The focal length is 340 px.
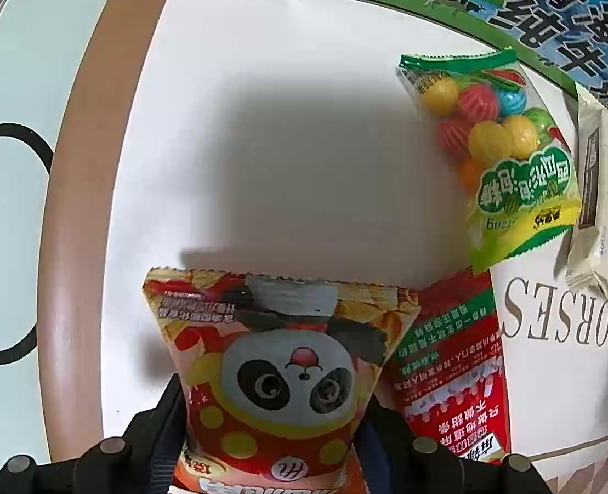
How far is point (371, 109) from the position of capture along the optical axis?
0.12 metres

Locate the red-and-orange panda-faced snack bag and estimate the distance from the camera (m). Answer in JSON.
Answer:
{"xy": [275, 385], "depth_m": 0.078}

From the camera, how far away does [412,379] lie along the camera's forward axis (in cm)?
11.6

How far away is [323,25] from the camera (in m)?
0.12

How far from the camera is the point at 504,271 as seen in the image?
0.13m

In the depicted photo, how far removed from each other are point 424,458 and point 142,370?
102mm

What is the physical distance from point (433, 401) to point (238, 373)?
83 mm

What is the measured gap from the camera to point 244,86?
4.70 inches

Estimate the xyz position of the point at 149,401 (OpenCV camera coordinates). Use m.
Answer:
(-0.060, 0.059, 0.111)

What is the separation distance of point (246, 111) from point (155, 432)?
111 mm

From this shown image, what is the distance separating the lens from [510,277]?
0.13m

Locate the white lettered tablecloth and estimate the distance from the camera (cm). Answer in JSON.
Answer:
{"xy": [264, 138], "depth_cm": 11.9}

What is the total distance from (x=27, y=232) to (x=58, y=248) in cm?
2.7

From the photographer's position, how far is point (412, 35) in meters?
0.13

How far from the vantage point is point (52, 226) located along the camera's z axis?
109mm

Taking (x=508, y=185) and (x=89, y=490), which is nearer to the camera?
(x=89, y=490)

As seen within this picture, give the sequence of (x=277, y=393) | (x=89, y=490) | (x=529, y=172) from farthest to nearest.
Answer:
(x=529, y=172), (x=277, y=393), (x=89, y=490)

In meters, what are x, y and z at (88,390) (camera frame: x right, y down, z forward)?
(-0.087, 0.057, 0.107)

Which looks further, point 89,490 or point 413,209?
point 413,209
